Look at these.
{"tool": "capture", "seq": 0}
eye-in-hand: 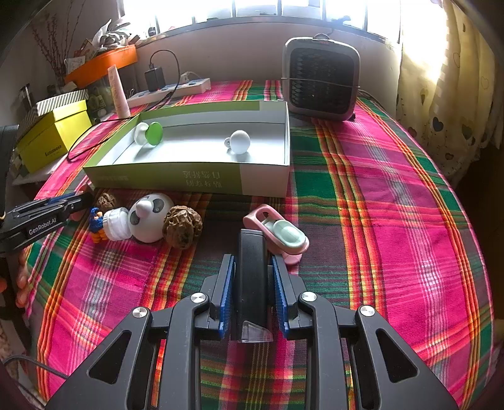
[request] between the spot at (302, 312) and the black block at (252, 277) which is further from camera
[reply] The black block at (252, 277).
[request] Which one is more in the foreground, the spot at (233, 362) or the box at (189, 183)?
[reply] The spot at (233, 362).
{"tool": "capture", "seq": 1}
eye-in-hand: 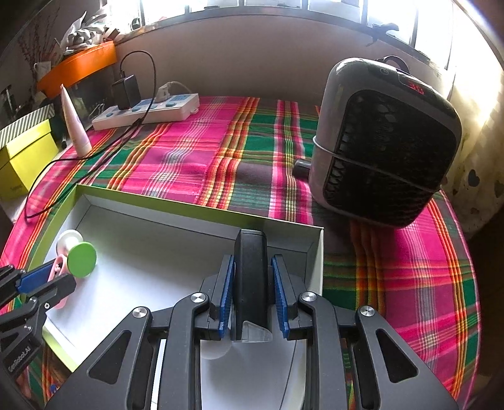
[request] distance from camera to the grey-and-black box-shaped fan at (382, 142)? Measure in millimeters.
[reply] 98 mm.
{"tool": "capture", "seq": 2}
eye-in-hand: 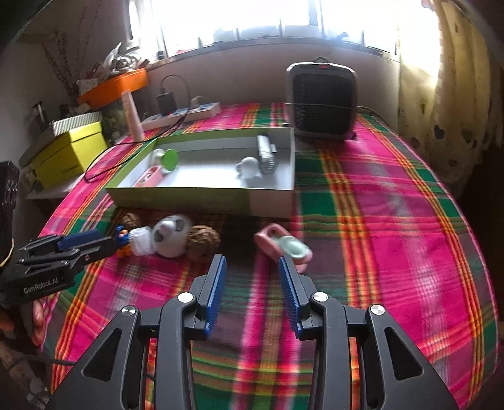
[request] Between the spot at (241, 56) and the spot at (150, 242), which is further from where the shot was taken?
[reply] The spot at (241, 56).
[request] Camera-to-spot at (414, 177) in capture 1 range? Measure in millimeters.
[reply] 101 mm.
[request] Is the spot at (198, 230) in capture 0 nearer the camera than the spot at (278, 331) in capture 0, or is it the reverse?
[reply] The spot at (278, 331) in capture 0.
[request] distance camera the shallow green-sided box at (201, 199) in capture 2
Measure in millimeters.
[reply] 187 mm.
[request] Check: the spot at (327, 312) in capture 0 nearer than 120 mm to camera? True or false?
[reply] True.
